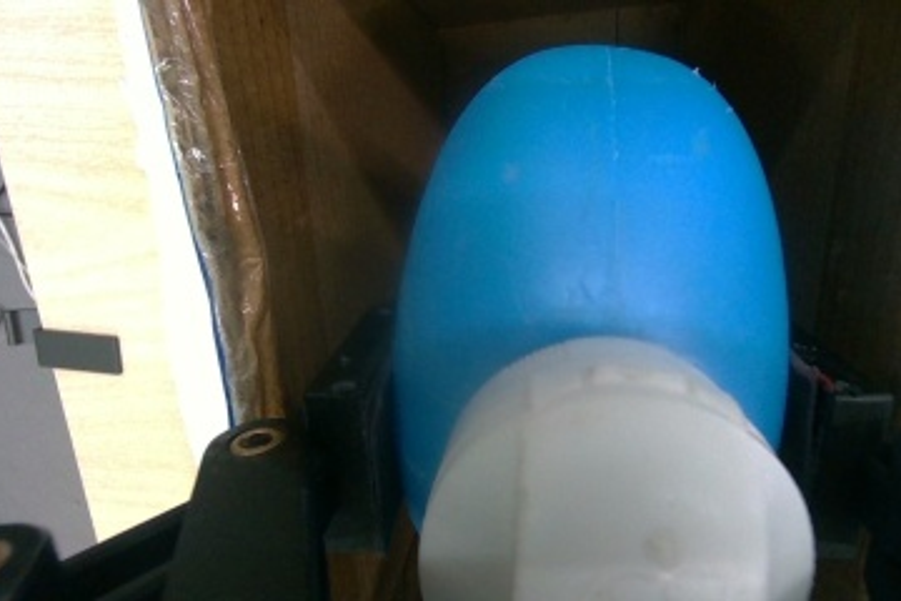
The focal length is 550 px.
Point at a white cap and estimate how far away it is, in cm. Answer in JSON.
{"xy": [616, 494], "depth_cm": 5.4}
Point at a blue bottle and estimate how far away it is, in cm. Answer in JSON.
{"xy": [594, 231], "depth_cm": 7.2}
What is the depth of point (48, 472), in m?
0.325
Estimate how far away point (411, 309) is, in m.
0.081
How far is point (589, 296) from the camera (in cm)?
7.1
